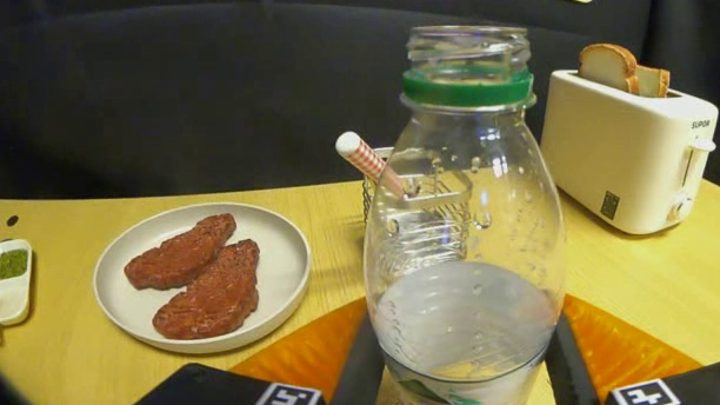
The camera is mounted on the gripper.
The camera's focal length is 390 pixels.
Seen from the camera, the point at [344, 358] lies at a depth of 0.108 m.
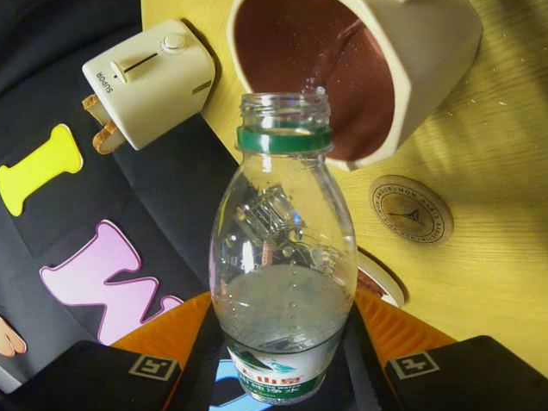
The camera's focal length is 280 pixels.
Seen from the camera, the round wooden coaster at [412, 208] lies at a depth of 0.237 m.
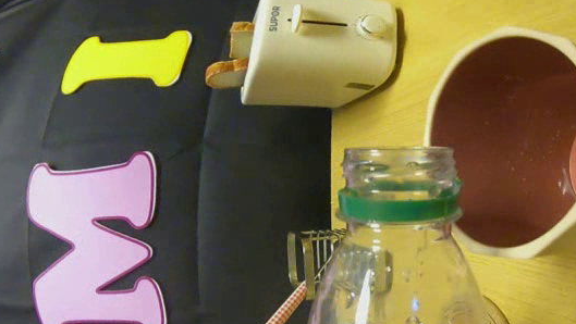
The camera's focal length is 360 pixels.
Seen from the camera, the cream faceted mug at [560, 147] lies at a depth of 0.126 m.
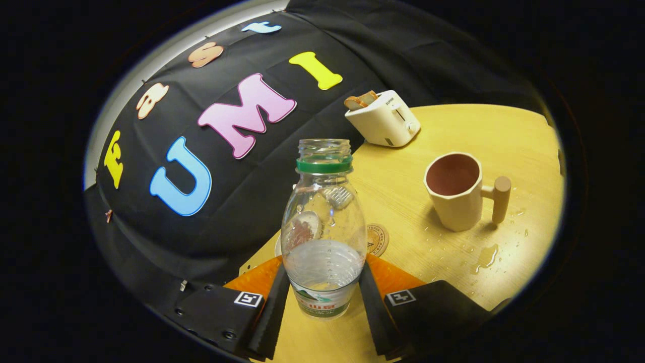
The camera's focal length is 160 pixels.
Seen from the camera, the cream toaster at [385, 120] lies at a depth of 0.360 m.
